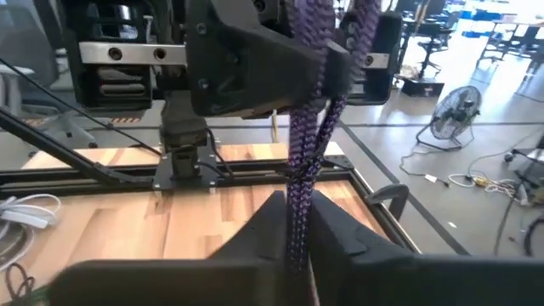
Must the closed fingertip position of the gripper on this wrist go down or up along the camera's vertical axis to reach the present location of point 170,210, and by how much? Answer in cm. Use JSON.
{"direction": "down", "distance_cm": 8.7}

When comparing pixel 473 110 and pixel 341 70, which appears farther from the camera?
pixel 473 110

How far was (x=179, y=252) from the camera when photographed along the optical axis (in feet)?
1.44

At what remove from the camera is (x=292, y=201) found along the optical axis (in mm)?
94

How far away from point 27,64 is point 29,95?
0.777 feet

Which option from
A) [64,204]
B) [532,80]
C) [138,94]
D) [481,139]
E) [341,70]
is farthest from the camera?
[532,80]

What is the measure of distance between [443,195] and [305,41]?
2328 millimetres

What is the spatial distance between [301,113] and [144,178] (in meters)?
0.54

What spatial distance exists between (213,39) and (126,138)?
2670mm

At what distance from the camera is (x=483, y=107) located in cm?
369.6

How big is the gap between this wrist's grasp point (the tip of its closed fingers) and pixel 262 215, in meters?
0.03

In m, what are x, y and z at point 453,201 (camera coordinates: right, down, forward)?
(1.311, 0.340, 1.950)

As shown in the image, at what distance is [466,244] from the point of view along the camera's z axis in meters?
1.60

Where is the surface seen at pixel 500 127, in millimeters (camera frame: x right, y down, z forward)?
(2649, -303, 3134)

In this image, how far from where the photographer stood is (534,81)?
13.687ft

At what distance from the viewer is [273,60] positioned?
9.6 centimetres

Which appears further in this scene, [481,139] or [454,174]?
[481,139]

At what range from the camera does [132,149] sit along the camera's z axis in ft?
2.28

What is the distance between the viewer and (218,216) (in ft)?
1.68

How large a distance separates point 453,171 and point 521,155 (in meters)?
0.72

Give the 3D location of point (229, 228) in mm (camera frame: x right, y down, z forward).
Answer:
(-71, 131, 490)

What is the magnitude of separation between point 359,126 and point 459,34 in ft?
10.47

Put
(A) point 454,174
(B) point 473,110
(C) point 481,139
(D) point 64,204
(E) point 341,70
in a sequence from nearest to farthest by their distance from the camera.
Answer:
(E) point 341,70, (D) point 64,204, (A) point 454,174, (B) point 473,110, (C) point 481,139

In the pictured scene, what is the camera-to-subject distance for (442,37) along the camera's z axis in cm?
412.1

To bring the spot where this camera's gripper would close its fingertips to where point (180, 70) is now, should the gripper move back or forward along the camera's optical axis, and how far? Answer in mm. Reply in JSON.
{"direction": "forward", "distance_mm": 36}

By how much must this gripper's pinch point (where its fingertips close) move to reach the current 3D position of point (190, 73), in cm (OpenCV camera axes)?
(-4.7, -5.6, 1.9)

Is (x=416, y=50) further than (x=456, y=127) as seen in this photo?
Yes
